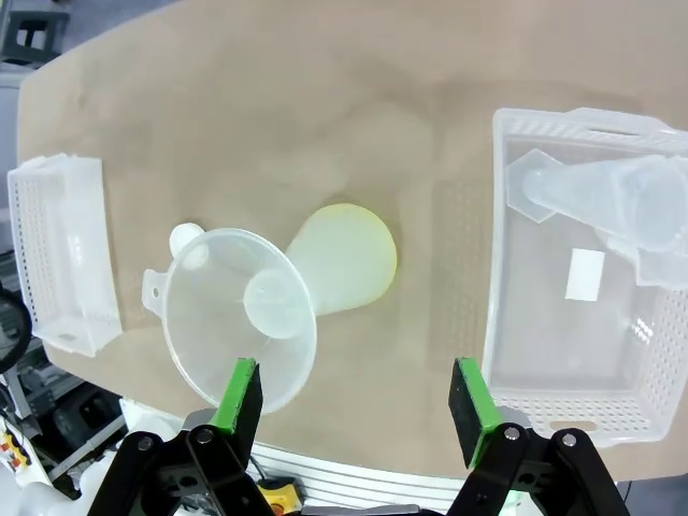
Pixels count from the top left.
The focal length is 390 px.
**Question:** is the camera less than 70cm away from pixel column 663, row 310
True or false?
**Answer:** true

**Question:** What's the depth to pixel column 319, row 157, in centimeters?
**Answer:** approx. 38.2cm

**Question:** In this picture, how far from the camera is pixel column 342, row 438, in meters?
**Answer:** approx. 0.458m

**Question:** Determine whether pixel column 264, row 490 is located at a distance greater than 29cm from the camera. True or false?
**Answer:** true

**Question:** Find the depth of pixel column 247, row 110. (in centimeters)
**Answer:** approx. 39.2cm

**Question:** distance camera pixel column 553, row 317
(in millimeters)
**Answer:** approx. 350mm

